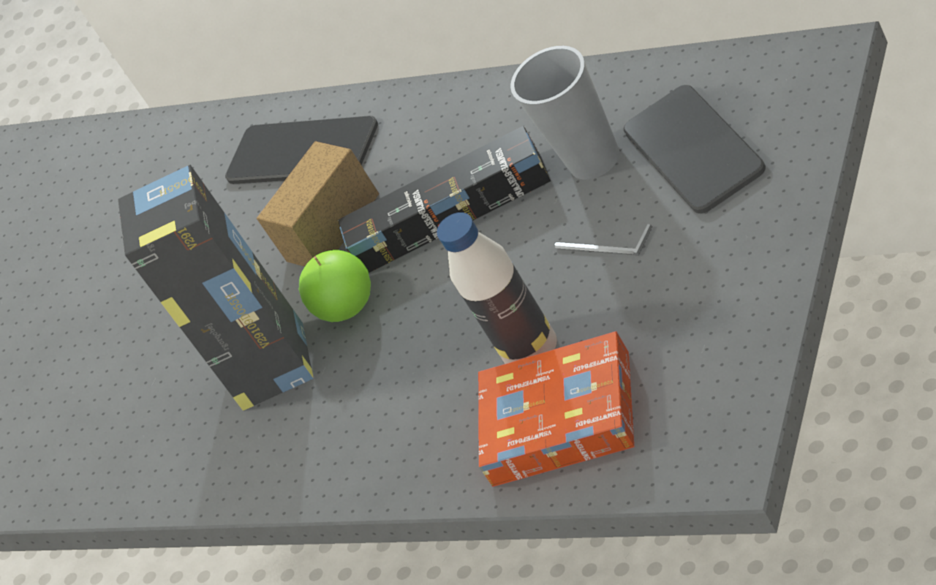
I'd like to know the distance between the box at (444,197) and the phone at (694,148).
0.7ft.
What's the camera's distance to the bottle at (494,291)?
6.8ft.
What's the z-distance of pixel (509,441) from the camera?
6.8ft.
